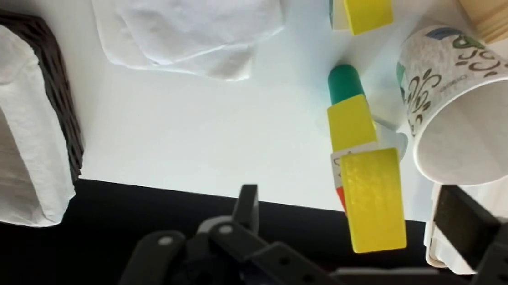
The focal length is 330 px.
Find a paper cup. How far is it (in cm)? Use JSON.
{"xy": [486, 127], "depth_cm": 25.7}
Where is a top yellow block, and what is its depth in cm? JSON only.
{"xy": [374, 202], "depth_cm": 17.8}
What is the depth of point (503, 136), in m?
0.243
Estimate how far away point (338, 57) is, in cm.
29.4
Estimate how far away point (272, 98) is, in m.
0.322
